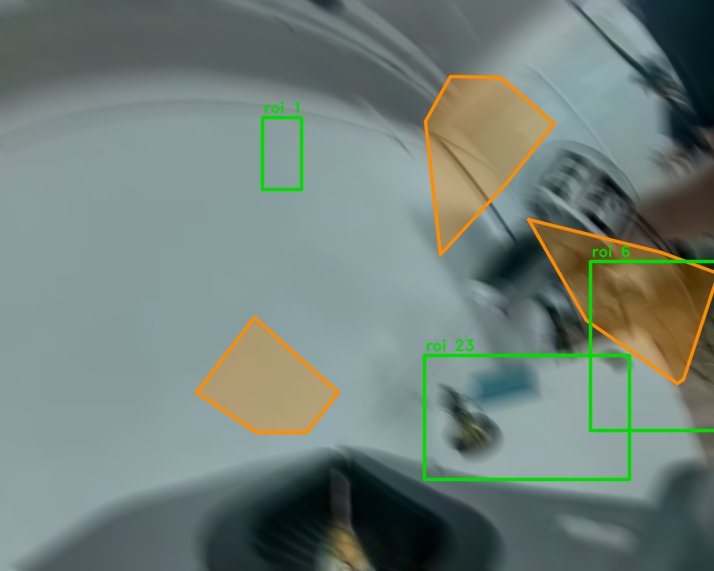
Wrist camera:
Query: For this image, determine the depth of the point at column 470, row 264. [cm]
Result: 136.1
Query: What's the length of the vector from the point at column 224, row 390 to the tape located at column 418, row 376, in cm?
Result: 42.8
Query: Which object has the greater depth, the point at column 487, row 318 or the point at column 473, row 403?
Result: point at column 487, row 318
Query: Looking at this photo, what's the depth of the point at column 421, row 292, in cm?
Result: 90.1
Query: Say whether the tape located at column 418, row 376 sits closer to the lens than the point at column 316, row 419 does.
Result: No
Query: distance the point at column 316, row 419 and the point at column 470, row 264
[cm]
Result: 125.8
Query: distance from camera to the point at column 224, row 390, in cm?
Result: 37.2
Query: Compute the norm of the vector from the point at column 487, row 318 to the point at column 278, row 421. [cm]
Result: 115.5
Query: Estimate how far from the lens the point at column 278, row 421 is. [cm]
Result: 39.8
